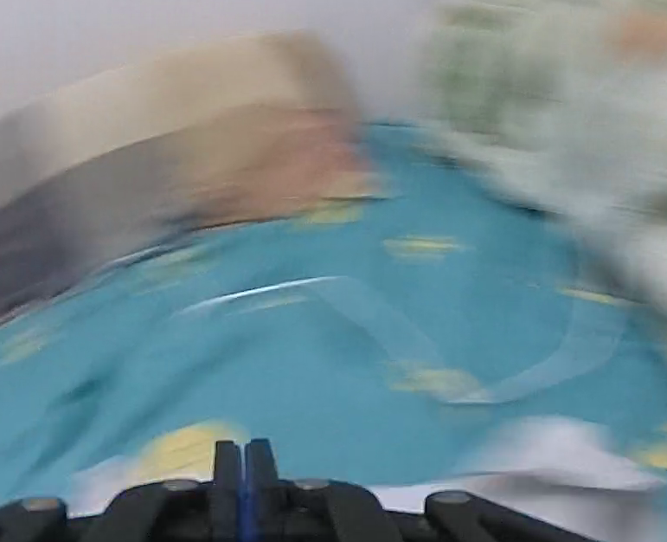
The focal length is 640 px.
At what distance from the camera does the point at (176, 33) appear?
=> I'd say 1098 mm.
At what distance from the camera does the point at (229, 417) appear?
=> I'd say 454 mm.
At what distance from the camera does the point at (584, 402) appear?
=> I'd say 376 mm.
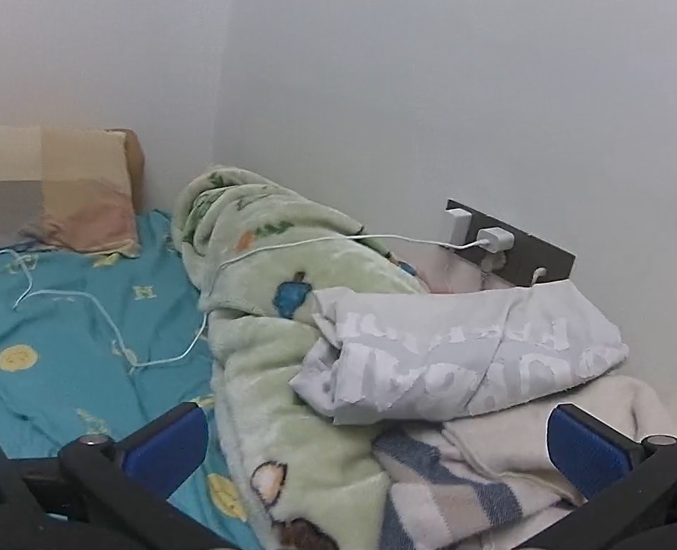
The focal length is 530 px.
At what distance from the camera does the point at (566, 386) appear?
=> I'd say 455 mm.
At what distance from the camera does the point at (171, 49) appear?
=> I'd say 1495 mm.
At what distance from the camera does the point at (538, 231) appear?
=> I'd say 788 mm.
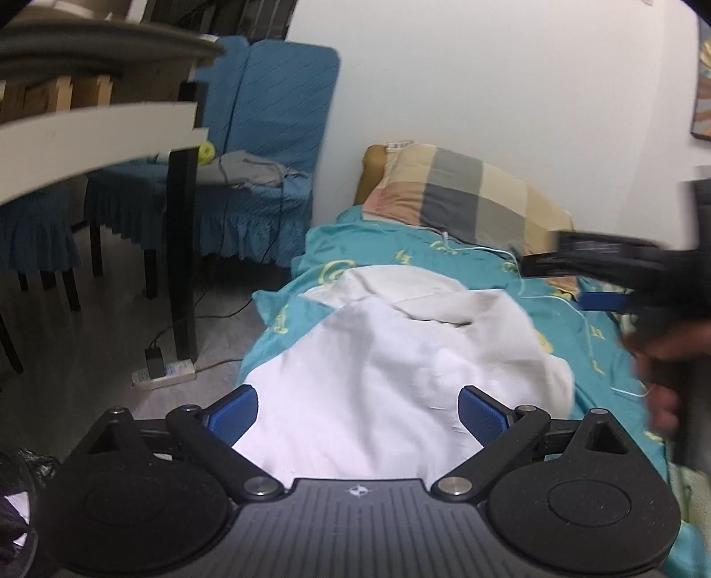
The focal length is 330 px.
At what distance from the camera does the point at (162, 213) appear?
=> I'd say 833 mm.
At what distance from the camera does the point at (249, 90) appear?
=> I'd say 1009 mm.
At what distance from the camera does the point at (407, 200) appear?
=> I'd say 927 mm.
